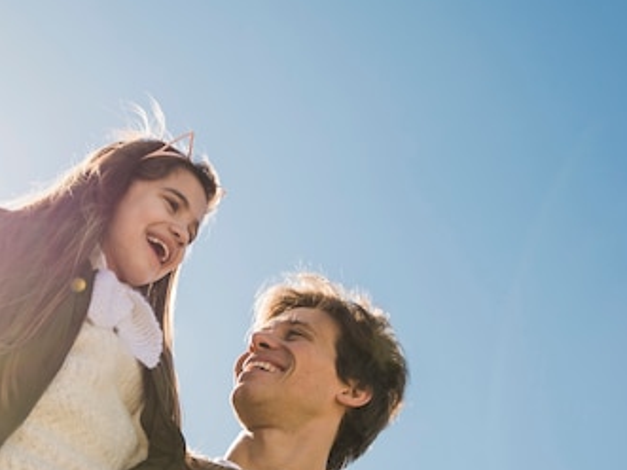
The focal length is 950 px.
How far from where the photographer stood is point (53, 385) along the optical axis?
8.36ft

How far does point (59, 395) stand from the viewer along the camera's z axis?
2.54 metres

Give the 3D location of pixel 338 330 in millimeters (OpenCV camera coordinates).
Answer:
(112, 441, 4389)

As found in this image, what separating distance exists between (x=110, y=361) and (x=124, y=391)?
12 centimetres

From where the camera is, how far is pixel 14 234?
2928 mm

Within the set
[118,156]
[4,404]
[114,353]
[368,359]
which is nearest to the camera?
[4,404]

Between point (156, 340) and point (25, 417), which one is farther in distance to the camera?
point (156, 340)

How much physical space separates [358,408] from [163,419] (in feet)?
5.47

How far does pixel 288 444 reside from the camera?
3976 millimetres

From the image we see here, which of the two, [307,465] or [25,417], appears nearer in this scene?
[25,417]

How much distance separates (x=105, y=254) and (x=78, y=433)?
88 centimetres

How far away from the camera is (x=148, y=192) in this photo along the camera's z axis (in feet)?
11.4

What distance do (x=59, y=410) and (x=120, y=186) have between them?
119cm

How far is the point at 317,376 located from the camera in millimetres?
4129

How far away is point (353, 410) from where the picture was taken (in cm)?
438

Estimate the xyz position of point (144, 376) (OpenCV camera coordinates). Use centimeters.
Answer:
(-52, 43, 288)

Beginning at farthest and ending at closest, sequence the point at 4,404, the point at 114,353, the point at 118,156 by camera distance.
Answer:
the point at 118,156 > the point at 114,353 > the point at 4,404

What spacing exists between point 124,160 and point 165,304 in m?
0.57

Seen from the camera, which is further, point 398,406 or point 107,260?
point 398,406

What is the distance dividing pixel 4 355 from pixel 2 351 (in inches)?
0.6

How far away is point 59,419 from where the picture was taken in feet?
8.24

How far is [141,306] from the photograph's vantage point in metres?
3.03

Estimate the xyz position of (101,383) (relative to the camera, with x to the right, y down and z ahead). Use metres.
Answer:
(-0.61, 0.43, 2.70)
